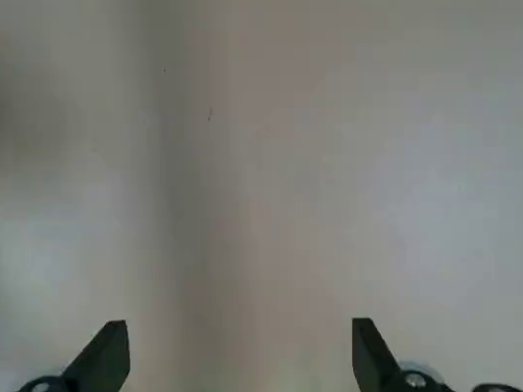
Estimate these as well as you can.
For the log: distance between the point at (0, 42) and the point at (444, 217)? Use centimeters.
Roughly 77.1 centimeters in a straight line.
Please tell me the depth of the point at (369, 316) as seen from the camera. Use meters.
It's roughly 0.678 meters from the lens.
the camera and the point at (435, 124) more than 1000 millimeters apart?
no
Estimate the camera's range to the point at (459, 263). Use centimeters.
Somewhere near 65.9 centimeters.
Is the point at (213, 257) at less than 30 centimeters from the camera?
no
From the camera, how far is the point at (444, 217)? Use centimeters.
The camera is 64.4 centimeters from the point at (444, 217).
